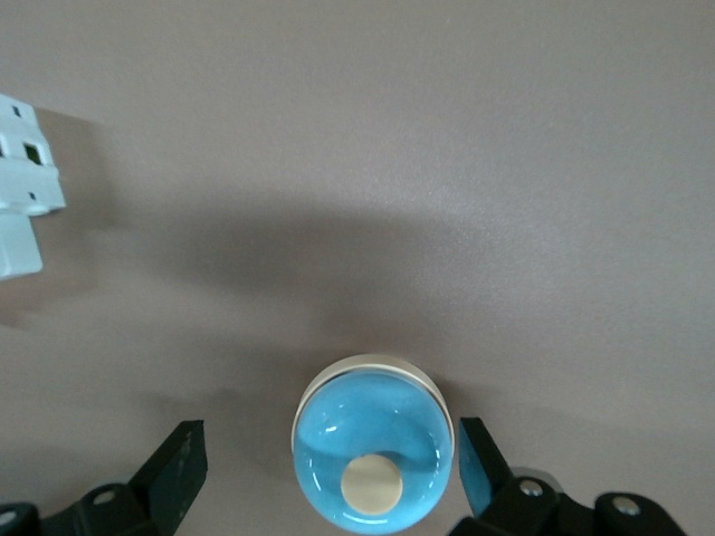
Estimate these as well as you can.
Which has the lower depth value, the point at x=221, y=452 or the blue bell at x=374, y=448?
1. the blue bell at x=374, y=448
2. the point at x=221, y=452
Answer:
1
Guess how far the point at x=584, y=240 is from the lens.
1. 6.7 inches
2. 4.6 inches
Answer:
1
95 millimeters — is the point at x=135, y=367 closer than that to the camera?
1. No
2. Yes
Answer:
1
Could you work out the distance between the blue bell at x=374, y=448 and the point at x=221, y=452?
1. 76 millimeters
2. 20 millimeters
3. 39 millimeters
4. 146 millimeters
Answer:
1
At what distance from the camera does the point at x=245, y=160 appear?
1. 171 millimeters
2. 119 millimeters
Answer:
1
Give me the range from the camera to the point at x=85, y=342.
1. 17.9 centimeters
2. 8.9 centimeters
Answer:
1
